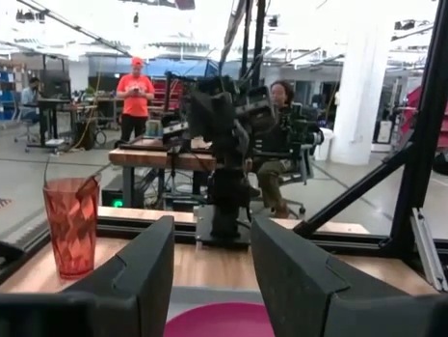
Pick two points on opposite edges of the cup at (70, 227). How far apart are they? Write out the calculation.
Real size ≈ 7.4 cm
Endpoints: (49, 227), (96, 227)
Size in pixels = 96 - 49 = 47 px
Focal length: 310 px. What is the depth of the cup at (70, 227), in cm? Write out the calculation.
Depth = focal length · real size / size in pixels = 310 · 7.4 / 47 = 48.8 cm
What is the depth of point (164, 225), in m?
0.096
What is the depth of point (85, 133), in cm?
528.9
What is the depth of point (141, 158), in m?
1.632
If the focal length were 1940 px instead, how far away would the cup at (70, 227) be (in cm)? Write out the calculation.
Depth = focal length · real size / size in pixels = 1940 · 7.4 / 47 = 305.4 cm
